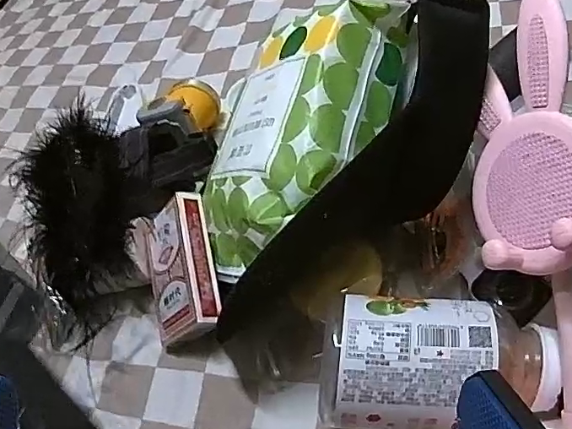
Query: To line the green dotted packet at (304, 117) up horizontally with the labelled bottle at (413, 362) in the image, which way should it not slide, right or left?
1: right
2: left
Result: 2
Query: From the camera's view, which of left or right makes the statement 'the labelled bottle at (413, 362) lies to the ___ of the green dotted packet at (304, 117)' true?
1: left
2: right
Result: 2
Query: Which side of the black visor is the inner side, facing the black feather puff, in the image, left or right?
1: left
2: right
Result: 1
Query: To bring the black feather puff horizontally closer to the black visor, is moving it leftward in the image the wrong way?
1: yes
2: no
Result: 1
Query: Where should a robot be, right or left of the red card box at (186, 274), to push it away from the side edge of the picture it's nearest?
1: right
2: left
Result: 2
Query: In standard image coordinates, where y grows downward, which of the labelled bottle at (413, 362) or the black visor has the larger y value?
1: the black visor
2: the labelled bottle
Result: 2
